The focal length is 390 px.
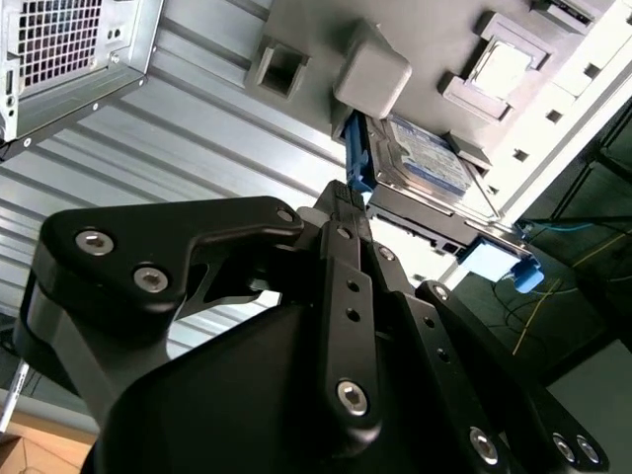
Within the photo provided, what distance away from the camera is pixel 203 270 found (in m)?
0.10

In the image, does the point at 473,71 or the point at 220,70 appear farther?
the point at 220,70

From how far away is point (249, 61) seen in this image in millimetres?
315

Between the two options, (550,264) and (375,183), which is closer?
(375,183)

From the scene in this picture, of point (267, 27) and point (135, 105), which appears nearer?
point (267, 27)

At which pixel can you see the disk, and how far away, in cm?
(424, 157), 26.1 cm

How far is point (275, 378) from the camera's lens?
7.1cm

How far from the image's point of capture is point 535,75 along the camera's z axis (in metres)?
0.30

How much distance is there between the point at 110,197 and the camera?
392 mm

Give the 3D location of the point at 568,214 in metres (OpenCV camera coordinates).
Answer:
(0.837, -0.068, 1.277)

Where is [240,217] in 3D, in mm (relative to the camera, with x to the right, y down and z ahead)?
(-20, -5, 103)

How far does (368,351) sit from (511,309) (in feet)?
5.45

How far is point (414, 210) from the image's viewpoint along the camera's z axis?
0.675 ft

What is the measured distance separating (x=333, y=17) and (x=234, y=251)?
0.836 ft

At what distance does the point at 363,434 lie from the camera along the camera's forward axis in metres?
0.06

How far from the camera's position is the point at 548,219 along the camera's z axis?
3.842ft

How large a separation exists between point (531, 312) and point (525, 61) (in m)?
1.49

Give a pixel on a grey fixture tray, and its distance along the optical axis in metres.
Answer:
(434, 39), 0.294 metres

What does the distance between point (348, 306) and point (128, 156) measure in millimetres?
345
